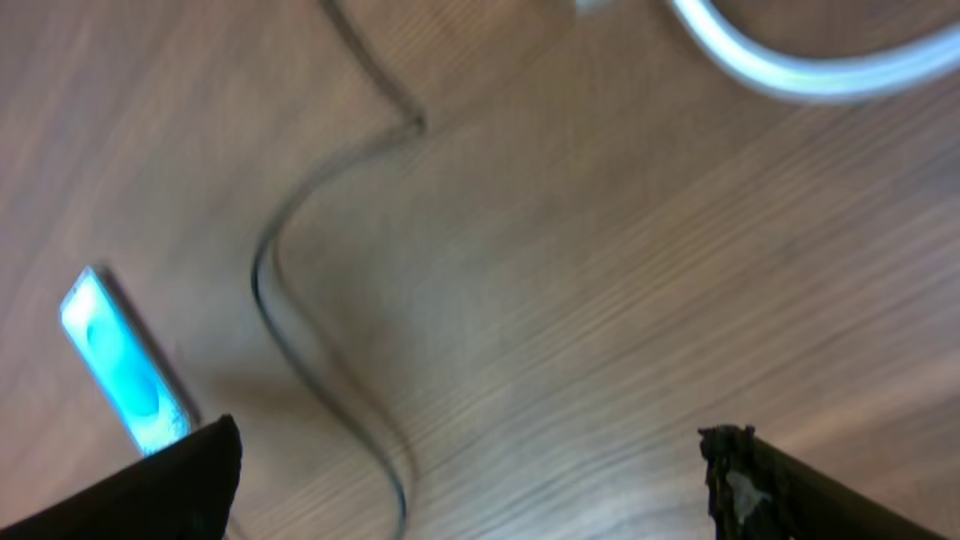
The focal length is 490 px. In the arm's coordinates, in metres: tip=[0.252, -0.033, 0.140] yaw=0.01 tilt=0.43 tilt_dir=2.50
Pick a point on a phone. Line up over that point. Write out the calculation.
Phone: pixel (114, 345)
Spot straight below the gripper: (585, 291)
Offset right in the picture ≈ -0.352 m
Offset up in the picture ≈ -0.072 m
Picture right, in the arm's axes = (cos(yaw), sin(yaw)) = (cos(0.01), sin(0.01)) = (1.000, 0.010)
Picture up, in the arm's axes = (-sin(yaw), cos(yaw)) = (-0.010, 1.000)
Move = offset right × picture right + offset up × picture up = -0.352 × (1.000, 0.010) + (-0.072) × (-0.010, 1.000) = (-0.351, -0.076) m
Goal = tip + move = (0.252, -0.033) + (-0.351, -0.076) = (-0.099, -0.109) m
Length of the move = √((-0.351)² + (-0.076)²) = 0.359 m
Lined up already (within 0.02 m)? 0.359 ≥ 0.02, so no
